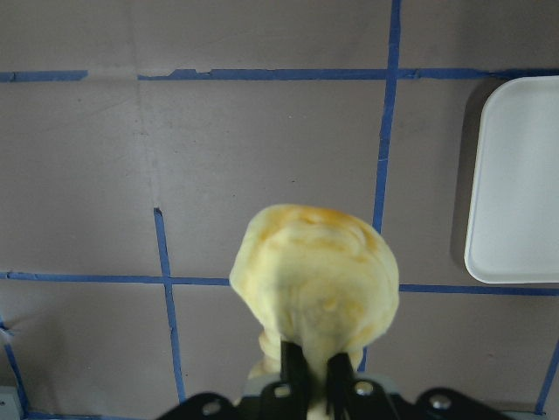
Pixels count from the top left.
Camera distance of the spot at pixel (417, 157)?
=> Around 0.417 metres
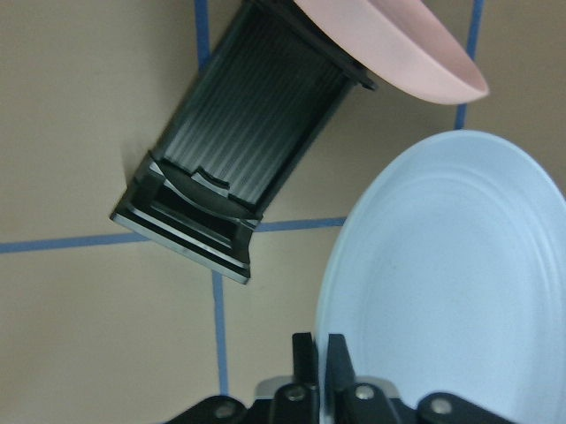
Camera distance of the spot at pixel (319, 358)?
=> Around 0.145 metres
